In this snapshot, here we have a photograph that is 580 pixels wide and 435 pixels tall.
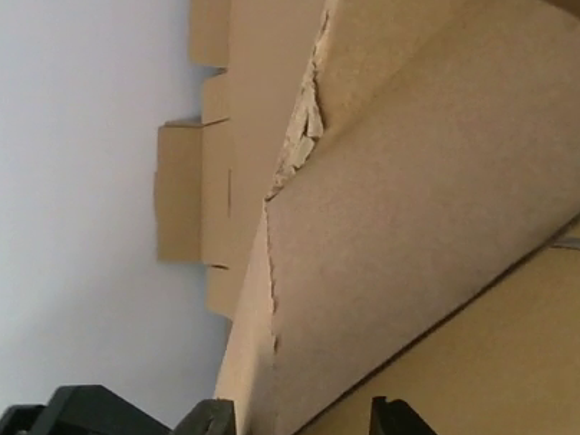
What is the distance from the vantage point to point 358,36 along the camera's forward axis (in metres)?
0.101

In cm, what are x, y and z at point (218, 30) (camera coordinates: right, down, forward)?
(-8.7, -22.9, 69.1)

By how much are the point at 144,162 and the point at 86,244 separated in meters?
0.128

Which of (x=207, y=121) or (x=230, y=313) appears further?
(x=207, y=121)

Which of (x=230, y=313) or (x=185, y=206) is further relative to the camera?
(x=185, y=206)

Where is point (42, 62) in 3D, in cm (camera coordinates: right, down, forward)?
(-29.8, -18.7, 67.7)

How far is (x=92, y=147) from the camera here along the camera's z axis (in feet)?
2.316

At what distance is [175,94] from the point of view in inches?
29.39

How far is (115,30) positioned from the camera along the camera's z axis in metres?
0.711

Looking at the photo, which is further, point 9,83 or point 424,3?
point 9,83

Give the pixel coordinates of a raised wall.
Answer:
(483, 172)

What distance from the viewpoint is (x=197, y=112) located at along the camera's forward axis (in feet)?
2.491

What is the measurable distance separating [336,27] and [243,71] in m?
0.565

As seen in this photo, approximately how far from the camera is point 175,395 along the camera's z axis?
764 mm

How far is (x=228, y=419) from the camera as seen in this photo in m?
0.086

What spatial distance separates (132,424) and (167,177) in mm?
563

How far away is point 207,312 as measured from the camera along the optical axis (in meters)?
0.777

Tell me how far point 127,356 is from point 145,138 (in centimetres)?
28.8
